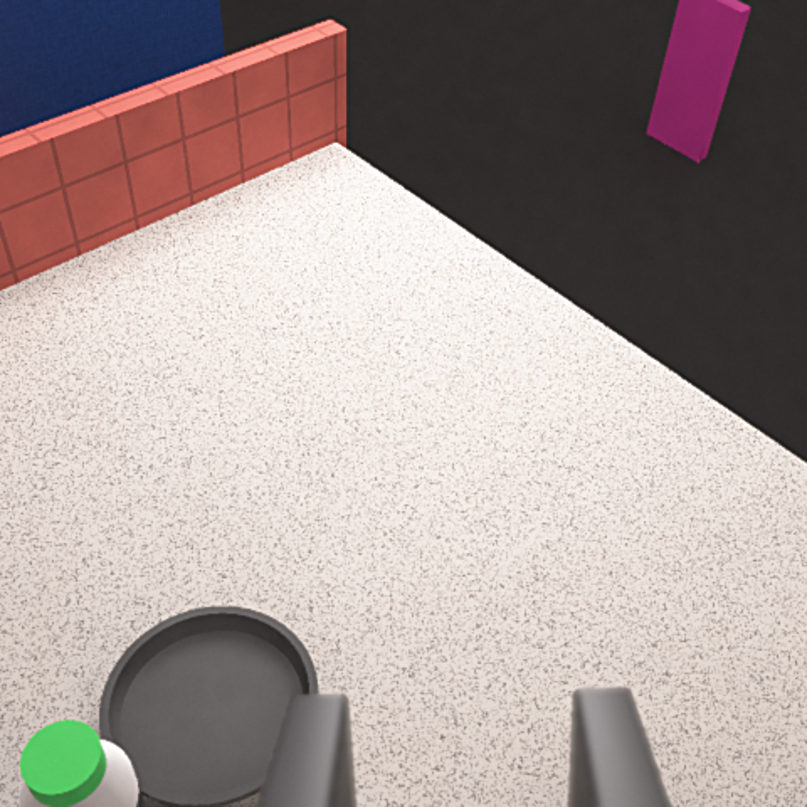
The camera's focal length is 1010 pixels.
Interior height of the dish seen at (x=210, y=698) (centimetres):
1.2
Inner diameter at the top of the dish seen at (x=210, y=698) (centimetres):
10.0
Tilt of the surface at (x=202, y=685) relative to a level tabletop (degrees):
0
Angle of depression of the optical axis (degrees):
47
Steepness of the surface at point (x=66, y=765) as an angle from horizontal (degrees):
0
